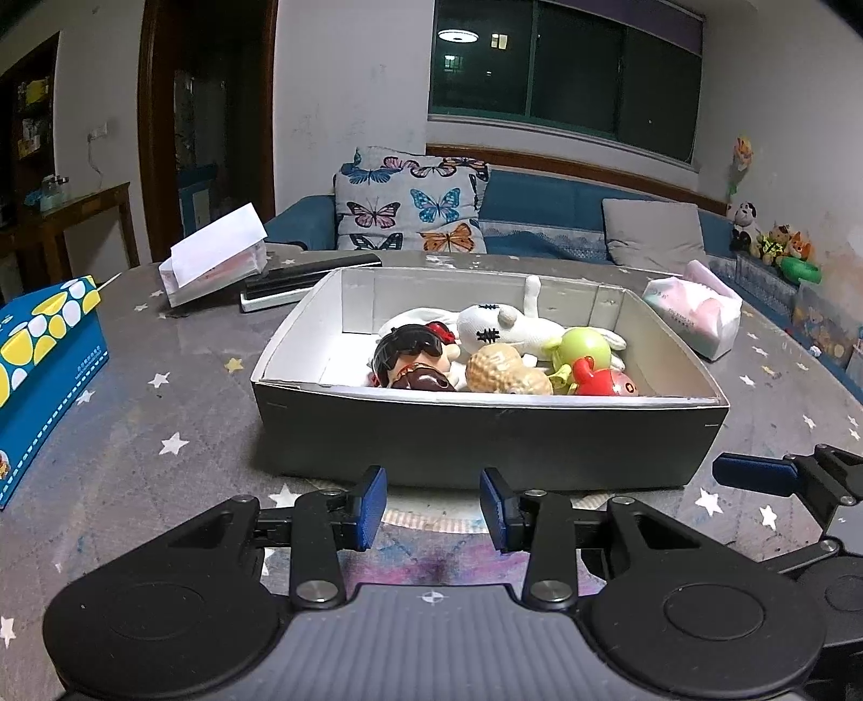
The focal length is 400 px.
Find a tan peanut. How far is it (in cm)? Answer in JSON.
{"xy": [507, 375], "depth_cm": 27.1}
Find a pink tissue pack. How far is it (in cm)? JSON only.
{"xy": [696, 313], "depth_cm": 38.7}
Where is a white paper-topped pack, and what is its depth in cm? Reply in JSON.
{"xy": [216, 259], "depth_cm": 38.8}
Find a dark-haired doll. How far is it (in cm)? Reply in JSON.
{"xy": [416, 356], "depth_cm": 26.7}
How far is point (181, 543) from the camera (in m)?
0.070
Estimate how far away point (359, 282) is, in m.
0.353
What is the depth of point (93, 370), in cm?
29.6
